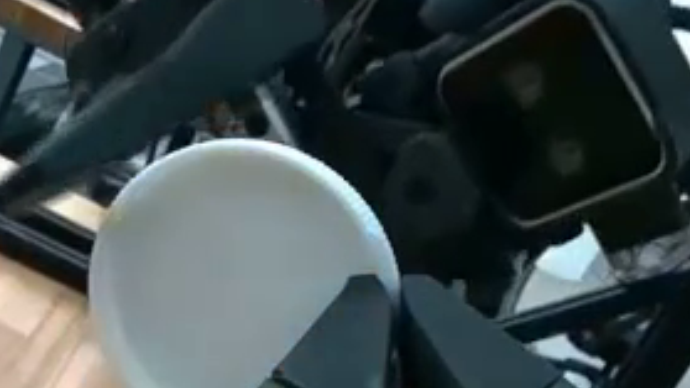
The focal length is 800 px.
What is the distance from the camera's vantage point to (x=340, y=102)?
8.02 inches

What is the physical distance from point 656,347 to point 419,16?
1.739 feet

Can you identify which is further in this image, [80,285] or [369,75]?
[80,285]

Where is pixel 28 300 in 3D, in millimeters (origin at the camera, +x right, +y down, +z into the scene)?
(-227, 76, 570)

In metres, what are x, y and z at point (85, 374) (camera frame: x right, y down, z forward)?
(-0.171, 0.118, 0.525)

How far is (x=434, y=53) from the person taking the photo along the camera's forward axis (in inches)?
7.76

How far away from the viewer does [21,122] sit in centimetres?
189.8

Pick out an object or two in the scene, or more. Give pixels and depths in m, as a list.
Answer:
- round white cap (243,282): 0.113 m

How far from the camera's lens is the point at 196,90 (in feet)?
0.61

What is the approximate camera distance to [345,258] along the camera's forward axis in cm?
11.0

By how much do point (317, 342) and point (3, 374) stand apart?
459 millimetres

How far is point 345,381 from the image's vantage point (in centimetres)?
7.4

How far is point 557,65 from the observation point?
0.598 ft

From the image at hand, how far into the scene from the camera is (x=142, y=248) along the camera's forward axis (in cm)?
11.5

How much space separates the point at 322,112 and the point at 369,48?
22 mm

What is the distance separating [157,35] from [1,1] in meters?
1.53
